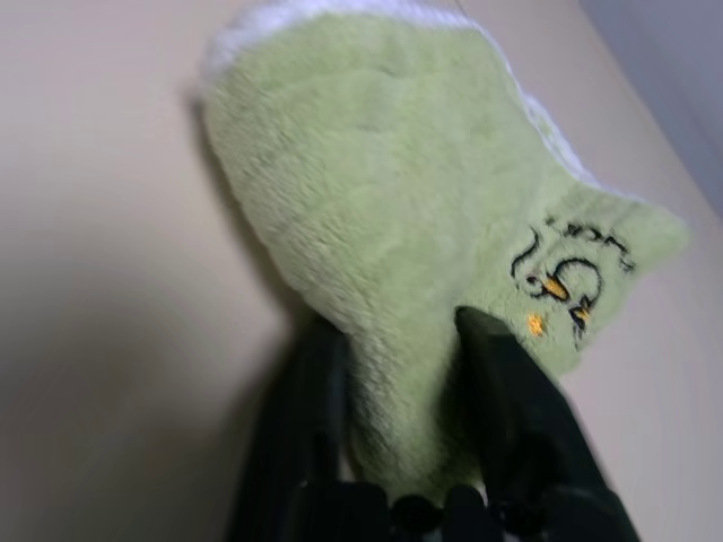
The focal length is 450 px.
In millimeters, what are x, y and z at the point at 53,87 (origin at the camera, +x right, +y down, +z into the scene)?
(-77, -47, 110)

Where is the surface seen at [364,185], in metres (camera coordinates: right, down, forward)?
(0.001, -0.023, 0.118)

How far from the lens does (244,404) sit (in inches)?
4.29

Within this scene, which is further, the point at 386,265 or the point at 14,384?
the point at 386,265

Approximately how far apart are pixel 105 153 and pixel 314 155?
5.3cm

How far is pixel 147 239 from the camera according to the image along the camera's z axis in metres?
0.110

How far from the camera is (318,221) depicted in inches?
4.39

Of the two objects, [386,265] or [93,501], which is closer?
[93,501]

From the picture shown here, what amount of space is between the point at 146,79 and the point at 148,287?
6.5 cm

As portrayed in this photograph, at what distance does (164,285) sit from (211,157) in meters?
0.041

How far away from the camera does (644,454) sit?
0.236 meters

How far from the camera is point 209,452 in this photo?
0.100 metres

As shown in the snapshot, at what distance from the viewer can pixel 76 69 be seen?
116 mm

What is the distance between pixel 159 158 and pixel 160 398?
64 millimetres

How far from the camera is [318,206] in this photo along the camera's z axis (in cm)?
11.2

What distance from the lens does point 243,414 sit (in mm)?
108

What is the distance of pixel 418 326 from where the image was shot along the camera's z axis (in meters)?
0.116

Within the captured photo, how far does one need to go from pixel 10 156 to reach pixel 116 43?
0.051m

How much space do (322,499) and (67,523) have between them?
53 millimetres

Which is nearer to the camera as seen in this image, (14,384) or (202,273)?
(14,384)

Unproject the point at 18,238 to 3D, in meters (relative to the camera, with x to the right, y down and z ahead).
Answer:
(-0.072, -0.007, 0.092)
